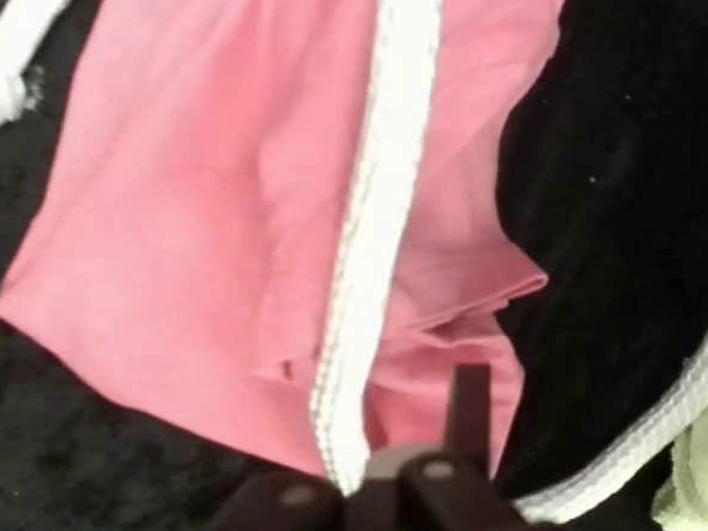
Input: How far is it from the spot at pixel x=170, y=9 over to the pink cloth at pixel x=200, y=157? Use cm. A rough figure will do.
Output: about 4 cm
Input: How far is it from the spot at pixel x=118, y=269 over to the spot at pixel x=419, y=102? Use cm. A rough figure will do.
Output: about 10 cm
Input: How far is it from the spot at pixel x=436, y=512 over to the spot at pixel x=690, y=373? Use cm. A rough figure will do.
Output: about 20 cm
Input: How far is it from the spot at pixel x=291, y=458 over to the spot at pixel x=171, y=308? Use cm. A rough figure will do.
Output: about 6 cm
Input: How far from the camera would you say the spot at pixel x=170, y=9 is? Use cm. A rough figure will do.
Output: about 25 cm
